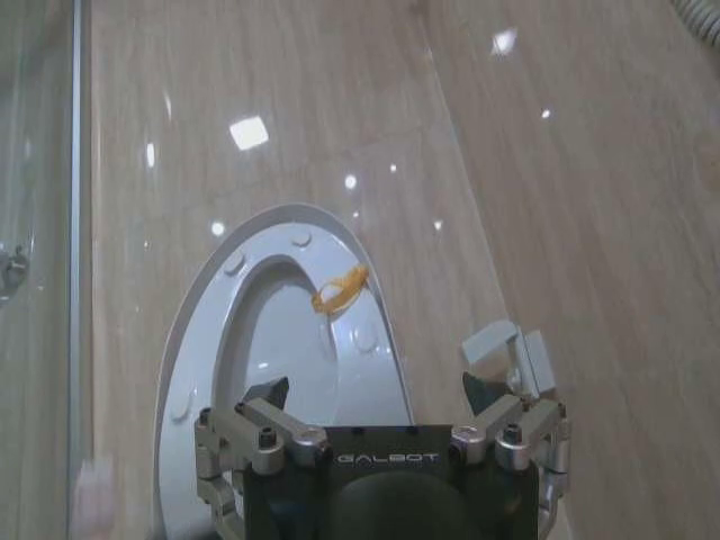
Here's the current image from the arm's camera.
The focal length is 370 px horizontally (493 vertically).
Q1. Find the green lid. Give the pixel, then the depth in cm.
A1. Green lid not found

Q2. In this photo, does the spot at pixel 468,29 lie less than 40 centimetres from the point the shot was taken from? Write 1 for yes and 0 for no.
A2. 0

Q3. Could you check which is nearer to the camera, the lid located at 281,338 or the spot at pixel 46,496?
A3. The lid located at 281,338

